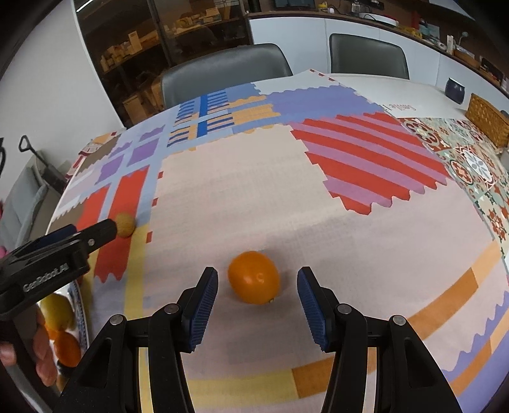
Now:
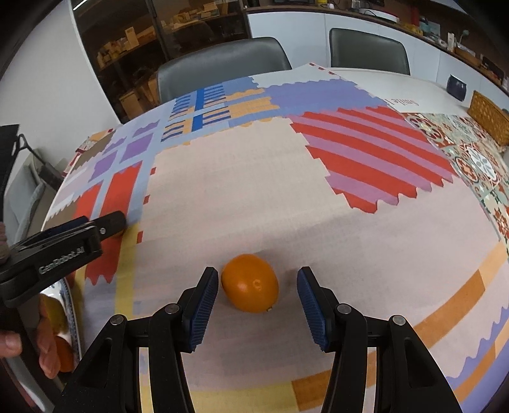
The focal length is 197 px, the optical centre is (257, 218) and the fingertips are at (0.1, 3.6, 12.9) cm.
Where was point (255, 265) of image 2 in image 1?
[259, 260]
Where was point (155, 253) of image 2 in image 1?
[164, 252]
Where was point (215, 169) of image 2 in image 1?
[220, 174]
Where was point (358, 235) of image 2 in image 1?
[353, 235]
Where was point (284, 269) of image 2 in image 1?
[285, 266]
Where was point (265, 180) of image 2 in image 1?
[267, 185]
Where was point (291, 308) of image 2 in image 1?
[291, 301]
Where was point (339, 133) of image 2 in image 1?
[337, 139]
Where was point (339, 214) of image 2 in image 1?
[335, 216]
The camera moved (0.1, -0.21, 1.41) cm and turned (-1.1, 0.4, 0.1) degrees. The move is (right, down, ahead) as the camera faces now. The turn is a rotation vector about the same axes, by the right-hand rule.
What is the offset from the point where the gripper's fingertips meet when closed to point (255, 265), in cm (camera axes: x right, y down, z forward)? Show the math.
Match in image 1: (259, 260)
Lens distortion: small
Without the rotation = (259, 260) rotated by (1.1, -0.4, -0.1) degrees = (258, 256)
Parallax in y = 256 − 265 = -9 px, too small to triangulate
Estimated depth ≈ 10.7 cm
Right of the camera = (x − centre x) × depth ÷ focal length = (255 − 257) × 10.7 ÷ 197 = -0.1 cm
Down from the camera = (y − centre y) × depth ÷ focal length = (265 − 218) × 10.7 ÷ 197 = 2.6 cm
Offset = (right, down, depth) − fingertips = (-0.1, 2.6, 10.7) − (0.1, 3.6, 12.9) = (-0.2, -1.0, -2.2) cm
If I closed now, would that point be between the fingertips? maybe
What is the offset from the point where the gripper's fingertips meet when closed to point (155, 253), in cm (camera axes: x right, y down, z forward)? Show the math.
Match in image 1: (164, 252)
Lens distortion: too large to triangulate
Estimated depth ≈ 15.3 cm
Right of the camera ≈ -8.9 cm
Down from the camera ≈ 3.1 cm
Offset = (right, down, depth) − fingertips = (-8.9, 3.1, 15.3) − (0.1, 3.6, 12.9) = (-9.0, -0.5, 2.4) cm
If I closed now, would that point be between the fingertips? no
